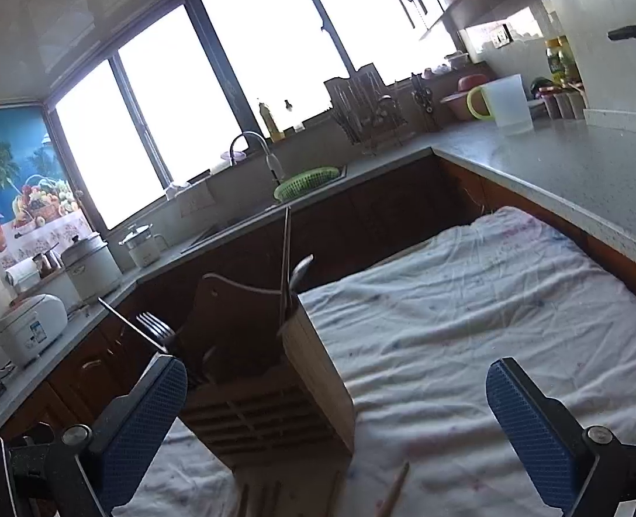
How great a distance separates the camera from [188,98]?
1894mm

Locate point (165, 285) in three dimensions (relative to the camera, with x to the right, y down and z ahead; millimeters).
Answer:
(-681, 122, 1503)

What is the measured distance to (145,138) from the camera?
6.470 feet

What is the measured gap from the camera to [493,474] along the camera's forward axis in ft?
0.659

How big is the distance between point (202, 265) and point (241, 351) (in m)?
1.232

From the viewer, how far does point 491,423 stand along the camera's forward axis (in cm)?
24.1

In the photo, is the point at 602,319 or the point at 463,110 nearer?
the point at 602,319

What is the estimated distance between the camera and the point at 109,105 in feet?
6.274

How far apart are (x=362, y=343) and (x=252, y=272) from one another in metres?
1.056

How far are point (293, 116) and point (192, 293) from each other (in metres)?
1.041

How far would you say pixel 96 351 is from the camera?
1.149 meters

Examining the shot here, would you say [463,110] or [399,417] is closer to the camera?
[399,417]

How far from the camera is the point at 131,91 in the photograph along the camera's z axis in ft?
6.179

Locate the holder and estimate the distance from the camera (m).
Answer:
[269, 379], 0.258 m

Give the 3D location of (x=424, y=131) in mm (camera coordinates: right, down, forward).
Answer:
(489, -587, 1541)

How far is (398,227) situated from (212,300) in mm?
1084

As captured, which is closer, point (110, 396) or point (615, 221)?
point (615, 221)

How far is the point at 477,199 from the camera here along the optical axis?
90.2cm
